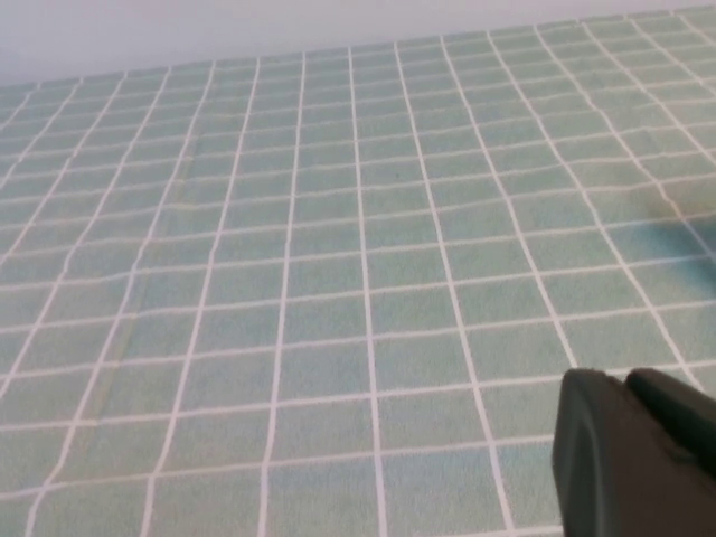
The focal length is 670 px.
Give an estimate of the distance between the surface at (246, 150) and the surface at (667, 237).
322 mm
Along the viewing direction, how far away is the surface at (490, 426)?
295 mm
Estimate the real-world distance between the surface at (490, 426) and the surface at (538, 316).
79 mm
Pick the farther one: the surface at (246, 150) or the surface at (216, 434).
the surface at (246, 150)
